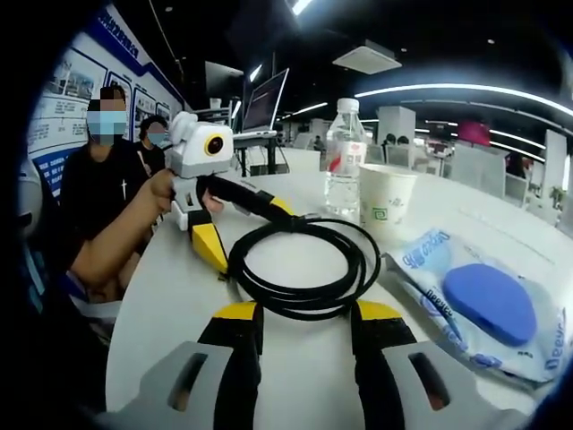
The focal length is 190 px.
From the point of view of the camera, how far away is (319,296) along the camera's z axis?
5.28 inches

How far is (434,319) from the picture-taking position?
0.095 meters

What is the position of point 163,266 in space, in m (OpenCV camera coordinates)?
(-0.149, 0.052, 0.156)

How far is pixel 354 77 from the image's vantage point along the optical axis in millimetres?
3469

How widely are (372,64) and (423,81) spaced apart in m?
1.349

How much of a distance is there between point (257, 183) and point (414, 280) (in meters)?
0.462

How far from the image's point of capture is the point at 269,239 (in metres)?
0.223

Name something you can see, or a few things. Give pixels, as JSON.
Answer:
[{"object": "black coiled cable", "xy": [300, 269]}]

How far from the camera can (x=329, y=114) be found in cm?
507.0

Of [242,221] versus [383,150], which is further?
[383,150]

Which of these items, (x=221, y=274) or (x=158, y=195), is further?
(x=158, y=195)

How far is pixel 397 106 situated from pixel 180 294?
18.964 feet

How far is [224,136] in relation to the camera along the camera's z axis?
0.677 ft

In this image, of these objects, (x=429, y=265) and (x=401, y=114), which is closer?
(x=429, y=265)

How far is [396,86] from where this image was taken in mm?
3322

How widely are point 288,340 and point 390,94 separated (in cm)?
540.0

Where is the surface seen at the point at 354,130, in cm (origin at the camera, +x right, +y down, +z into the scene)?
(7.3, -12.7, 24.8)

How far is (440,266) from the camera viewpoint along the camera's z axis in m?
0.140
